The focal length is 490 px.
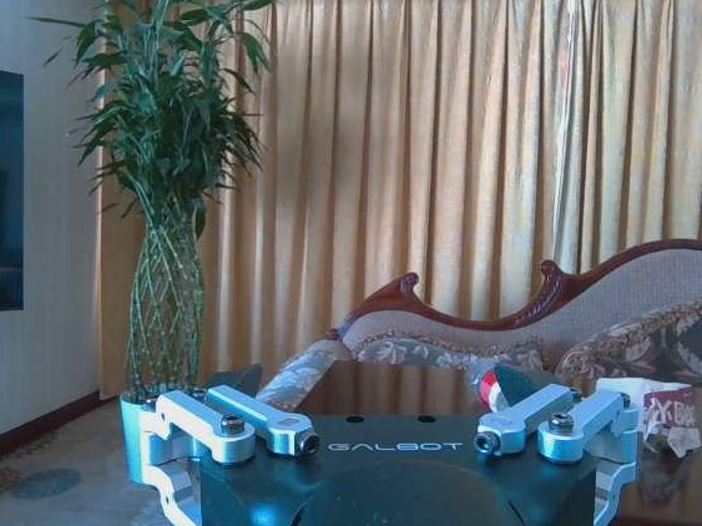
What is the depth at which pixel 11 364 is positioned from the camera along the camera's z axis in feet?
7.44

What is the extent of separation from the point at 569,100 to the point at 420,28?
33.08 inches

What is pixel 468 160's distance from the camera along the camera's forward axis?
2.52 meters

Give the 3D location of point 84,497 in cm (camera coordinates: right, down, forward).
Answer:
(-103.3, 91.0, 190.0)

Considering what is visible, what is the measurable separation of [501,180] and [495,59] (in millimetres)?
616

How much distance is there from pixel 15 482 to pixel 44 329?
74.7cm

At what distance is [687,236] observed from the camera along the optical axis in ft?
7.88

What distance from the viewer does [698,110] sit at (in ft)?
7.78

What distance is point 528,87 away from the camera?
245.2 cm

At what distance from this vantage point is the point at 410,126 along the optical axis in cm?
256.6

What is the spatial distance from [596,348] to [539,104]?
1.32 metres

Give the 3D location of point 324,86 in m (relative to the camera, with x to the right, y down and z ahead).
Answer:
(-0.140, -0.942, 2.612)

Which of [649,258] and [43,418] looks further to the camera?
[43,418]

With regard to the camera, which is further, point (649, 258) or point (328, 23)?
point (328, 23)

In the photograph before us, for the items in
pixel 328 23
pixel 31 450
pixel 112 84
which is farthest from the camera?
pixel 328 23

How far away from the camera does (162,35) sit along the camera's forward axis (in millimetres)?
2003

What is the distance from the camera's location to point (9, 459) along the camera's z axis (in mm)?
2180

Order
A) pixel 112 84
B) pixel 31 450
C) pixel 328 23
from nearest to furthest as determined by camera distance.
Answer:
pixel 112 84, pixel 31 450, pixel 328 23

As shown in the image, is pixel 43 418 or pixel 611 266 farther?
pixel 43 418

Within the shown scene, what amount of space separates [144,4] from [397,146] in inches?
60.27

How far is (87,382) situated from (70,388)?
133mm

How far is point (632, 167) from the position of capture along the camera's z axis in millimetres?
2435

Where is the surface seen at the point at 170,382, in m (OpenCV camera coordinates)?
(-0.747, 0.492, 2.032)
